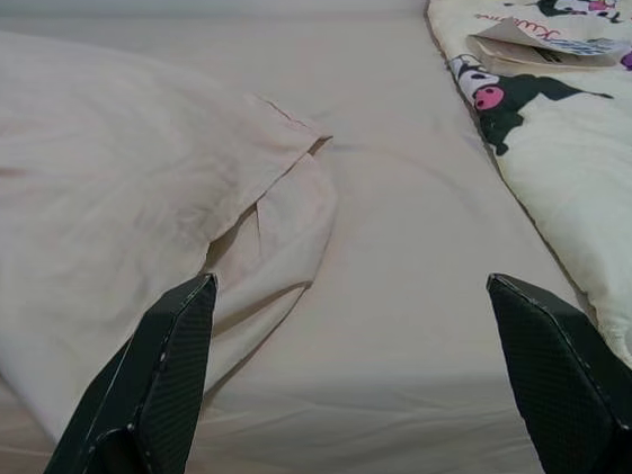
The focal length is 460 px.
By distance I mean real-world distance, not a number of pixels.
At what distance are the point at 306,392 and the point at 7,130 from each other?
12.04 inches

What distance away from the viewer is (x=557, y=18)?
2.620 ft

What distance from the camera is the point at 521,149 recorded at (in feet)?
1.69

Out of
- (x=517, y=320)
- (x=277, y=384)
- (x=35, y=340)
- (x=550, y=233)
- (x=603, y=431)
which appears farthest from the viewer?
(x=550, y=233)

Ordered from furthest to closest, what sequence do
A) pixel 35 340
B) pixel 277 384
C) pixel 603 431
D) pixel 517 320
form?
pixel 277 384 → pixel 35 340 → pixel 517 320 → pixel 603 431

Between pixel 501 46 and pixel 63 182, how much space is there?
2.119ft

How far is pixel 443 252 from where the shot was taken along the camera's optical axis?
43.5 centimetres

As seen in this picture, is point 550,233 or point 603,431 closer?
point 603,431

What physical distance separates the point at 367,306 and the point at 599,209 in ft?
0.77

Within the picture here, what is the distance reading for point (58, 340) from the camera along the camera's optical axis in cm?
26.3

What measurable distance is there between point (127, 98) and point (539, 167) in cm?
41.8

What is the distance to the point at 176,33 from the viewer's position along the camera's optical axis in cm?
85.7

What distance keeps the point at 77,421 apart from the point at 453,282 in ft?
1.23

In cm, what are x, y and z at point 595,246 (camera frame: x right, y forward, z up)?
(24.1, 39.5, -0.8)

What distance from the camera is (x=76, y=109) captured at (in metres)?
0.38

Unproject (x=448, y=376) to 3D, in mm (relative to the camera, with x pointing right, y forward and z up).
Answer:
(101, 349, -106)

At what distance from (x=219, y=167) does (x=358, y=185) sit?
16.5 cm

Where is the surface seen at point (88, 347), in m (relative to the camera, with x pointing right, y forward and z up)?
(-0.132, 0.265, -0.064)

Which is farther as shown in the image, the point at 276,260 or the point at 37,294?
the point at 276,260

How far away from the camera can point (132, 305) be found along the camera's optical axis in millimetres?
288

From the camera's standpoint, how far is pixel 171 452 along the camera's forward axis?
7.8cm

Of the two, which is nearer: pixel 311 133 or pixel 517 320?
pixel 517 320

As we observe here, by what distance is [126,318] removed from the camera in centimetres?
28.1
